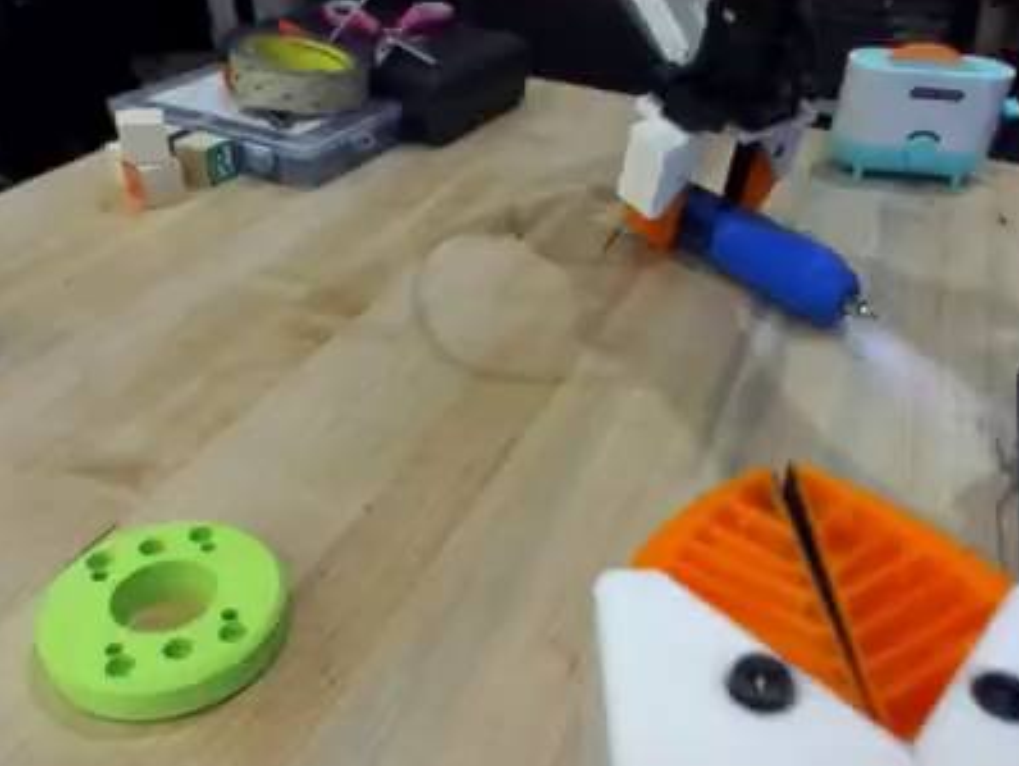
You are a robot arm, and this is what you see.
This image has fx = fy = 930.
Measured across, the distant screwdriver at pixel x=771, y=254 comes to 4.4 cm.
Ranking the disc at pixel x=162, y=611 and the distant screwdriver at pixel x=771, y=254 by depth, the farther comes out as the distant screwdriver.
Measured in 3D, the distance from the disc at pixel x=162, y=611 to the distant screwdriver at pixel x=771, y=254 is 40.7 cm.
